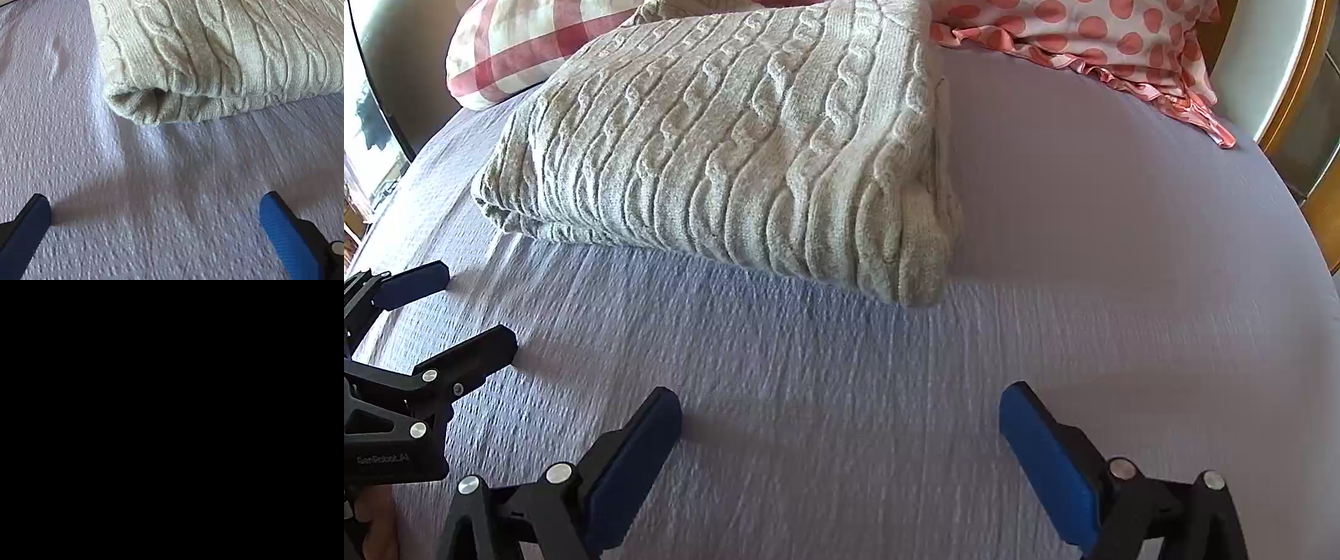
<question>In this picture, how far from the camera is the lilac bedspread at (75, 187)? Round it.</question>
<answer>12 centimetres</answer>
<question>What's the distance to the point at (145, 102) from the camera position? Round it.</question>
<answer>11 centimetres</answer>
<question>Tell me how far it is between the lilac bedspread at (75, 187) and the point at (133, 1). Round it.</question>
<answer>10 centimetres</answer>
<question>Could you estimate how far the point at (133, 1) is from the camera? Round it.</question>
<answer>11 centimetres</answer>
<question>The point at (114, 122) and the point at (199, 77): which is further from the camera?</question>
<answer>the point at (114, 122)</answer>
<question>How far is the point at (49, 151) from where the picture was taken? Round it.</question>
<answer>13 centimetres</answer>
<question>What depth would a depth sensor at the camera report for the point at (271, 78)? Round it.</question>
<answer>12 centimetres</answer>
<question>How far from the camera would you say the point at (268, 240) is? Round it.</question>
<answer>11 centimetres</answer>
